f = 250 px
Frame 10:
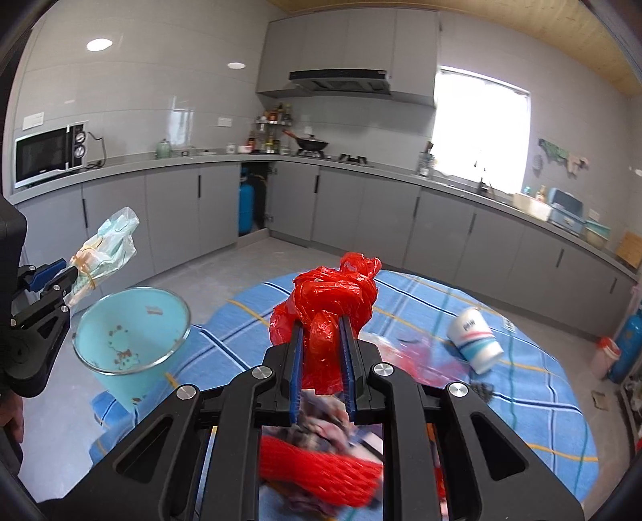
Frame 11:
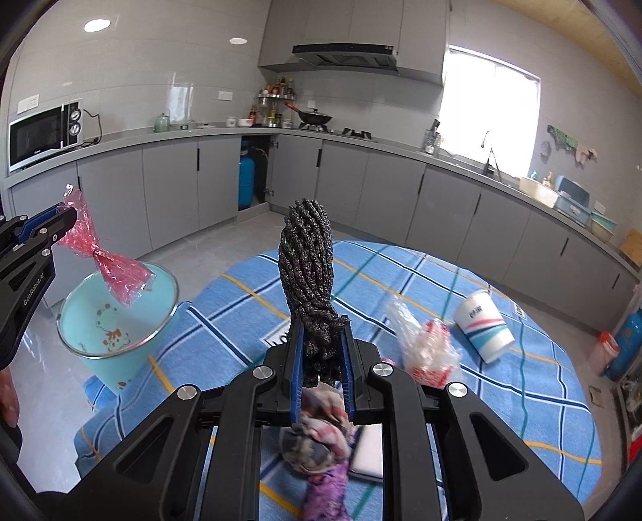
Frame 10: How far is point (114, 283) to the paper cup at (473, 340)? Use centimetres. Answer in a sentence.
The distance is about 161.2 centimetres.
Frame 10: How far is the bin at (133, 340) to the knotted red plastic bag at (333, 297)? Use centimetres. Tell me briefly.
approx 51.1 centimetres
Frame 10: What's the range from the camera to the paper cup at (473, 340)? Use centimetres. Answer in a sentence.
That's 29.7 centimetres.
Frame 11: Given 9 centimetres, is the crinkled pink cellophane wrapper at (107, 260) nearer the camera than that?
no
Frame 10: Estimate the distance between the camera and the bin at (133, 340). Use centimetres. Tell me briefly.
About 40.1 centimetres from the camera.
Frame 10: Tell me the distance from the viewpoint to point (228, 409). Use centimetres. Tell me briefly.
Around 5.6 centimetres.
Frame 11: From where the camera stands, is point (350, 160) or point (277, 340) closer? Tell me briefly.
Point (277, 340), I think.
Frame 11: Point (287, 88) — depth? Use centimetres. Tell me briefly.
Looks like 219.2 centimetres.
